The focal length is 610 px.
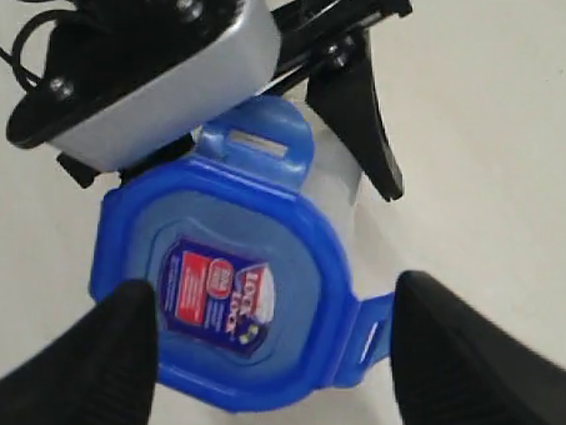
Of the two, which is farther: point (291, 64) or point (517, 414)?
point (291, 64)

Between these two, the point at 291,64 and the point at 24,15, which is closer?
the point at 291,64

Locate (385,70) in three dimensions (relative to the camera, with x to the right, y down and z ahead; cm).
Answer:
(7.3, -10.2, 44.1)

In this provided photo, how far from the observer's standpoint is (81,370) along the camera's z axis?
8.2 centimetres

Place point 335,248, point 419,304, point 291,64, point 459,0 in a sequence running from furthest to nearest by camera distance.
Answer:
1. point 459,0
2. point 291,64
3. point 335,248
4. point 419,304

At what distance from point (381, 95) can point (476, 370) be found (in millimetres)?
368

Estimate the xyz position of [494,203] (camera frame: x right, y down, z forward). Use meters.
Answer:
(0.133, -0.006, 0.397)

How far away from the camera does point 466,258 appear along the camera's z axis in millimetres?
386

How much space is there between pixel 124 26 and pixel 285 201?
6.7 cm

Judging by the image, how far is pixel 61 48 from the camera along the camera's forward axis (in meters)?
0.18

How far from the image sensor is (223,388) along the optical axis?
19.3 centimetres

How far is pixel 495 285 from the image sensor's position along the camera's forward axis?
37.8 cm

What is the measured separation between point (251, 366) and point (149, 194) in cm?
6.1

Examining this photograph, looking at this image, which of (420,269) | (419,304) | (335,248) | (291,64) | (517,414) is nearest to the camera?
(517,414)

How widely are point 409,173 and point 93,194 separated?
0.21m

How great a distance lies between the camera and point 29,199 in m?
0.42

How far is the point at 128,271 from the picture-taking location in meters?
0.19

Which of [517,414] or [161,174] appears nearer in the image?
[517,414]

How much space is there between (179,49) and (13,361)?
29.2 centimetres

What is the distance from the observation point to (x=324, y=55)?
0.754 ft

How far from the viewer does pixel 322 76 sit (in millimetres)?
237

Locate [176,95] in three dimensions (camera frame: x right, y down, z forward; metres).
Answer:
(-0.030, -0.033, 0.169)

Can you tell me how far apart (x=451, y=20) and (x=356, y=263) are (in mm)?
199
